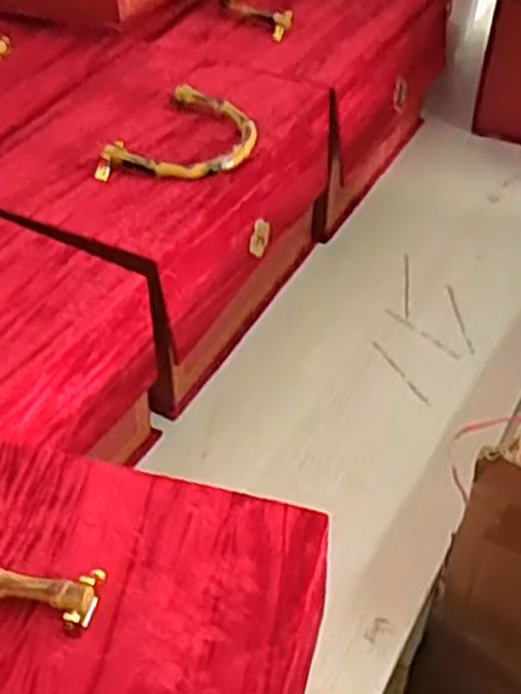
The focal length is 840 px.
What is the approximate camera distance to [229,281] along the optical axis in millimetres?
728

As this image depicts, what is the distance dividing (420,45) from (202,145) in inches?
18.13

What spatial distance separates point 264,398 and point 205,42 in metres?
0.38

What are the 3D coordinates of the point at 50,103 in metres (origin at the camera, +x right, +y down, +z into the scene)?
(-0.200, -0.229, 0.811)

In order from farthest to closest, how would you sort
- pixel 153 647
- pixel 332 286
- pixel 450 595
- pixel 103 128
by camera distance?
pixel 332 286
pixel 103 128
pixel 450 595
pixel 153 647

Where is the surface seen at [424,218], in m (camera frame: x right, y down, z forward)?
(0.175, -0.136, 0.931)

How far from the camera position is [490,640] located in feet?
1.98

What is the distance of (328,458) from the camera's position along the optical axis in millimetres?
718

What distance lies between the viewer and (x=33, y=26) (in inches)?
35.39

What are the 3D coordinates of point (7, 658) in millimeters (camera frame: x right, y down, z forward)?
(-122, 150, 388)

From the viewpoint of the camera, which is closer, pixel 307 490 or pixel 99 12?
pixel 307 490

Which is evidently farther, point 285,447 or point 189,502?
point 285,447

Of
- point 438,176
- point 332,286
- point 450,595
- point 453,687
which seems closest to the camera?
point 450,595

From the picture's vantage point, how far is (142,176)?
69.7 centimetres

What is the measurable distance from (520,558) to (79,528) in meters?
0.28

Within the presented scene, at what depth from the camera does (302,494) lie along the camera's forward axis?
69.5cm

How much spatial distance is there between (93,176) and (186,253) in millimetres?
112

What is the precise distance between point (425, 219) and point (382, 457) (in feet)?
1.05

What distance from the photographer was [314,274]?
87.5cm

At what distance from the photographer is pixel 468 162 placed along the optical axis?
3.386 ft

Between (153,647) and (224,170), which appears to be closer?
(153,647)

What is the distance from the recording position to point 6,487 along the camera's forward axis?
1.528ft

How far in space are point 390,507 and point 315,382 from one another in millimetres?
138
